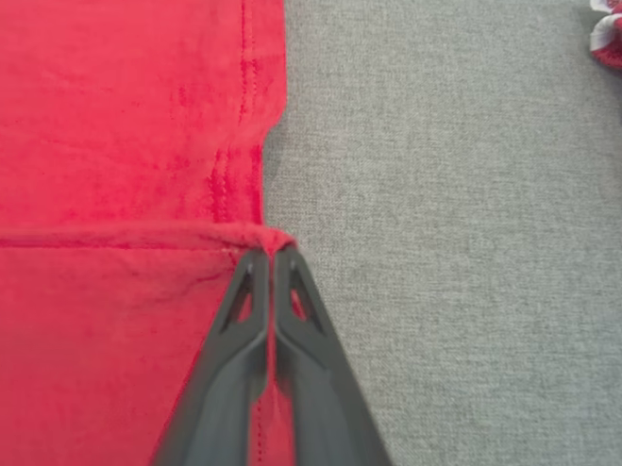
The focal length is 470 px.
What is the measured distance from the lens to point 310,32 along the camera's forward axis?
0.698 ft

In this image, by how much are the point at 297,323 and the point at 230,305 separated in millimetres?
13

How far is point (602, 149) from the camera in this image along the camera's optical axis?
21.1 centimetres

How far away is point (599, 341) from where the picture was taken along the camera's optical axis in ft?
0.580

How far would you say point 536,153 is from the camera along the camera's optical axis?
204mm

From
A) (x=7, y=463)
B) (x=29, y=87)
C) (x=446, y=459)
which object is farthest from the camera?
(x=29, y=87)

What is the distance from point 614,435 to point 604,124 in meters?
0.128

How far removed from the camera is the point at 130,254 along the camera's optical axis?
13.4 cm

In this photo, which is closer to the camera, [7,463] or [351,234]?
[7,463]

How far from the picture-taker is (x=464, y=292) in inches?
6.88

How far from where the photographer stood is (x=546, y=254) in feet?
0.611

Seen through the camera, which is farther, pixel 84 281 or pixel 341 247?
pixel 341 247

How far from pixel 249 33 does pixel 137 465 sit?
0.161 meters

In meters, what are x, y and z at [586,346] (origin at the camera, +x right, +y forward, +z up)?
(0.096, 0.175, -0.040)

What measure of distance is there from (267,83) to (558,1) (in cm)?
17.3

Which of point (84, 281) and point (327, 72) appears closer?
point (84, 281)

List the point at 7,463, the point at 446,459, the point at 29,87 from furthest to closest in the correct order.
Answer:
the point at 29,87 > the point at 446,459 > the point at 7,463

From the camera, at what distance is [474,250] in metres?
0.182

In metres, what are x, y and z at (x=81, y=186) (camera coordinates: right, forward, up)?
(-0.084, 0.163, 0.017)

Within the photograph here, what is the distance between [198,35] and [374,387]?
0.156 metres

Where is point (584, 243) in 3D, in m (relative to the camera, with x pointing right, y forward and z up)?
(0.104, 0.191, -0.004)

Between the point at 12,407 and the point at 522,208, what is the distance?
19.4 centimetres

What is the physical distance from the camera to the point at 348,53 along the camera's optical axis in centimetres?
21.1
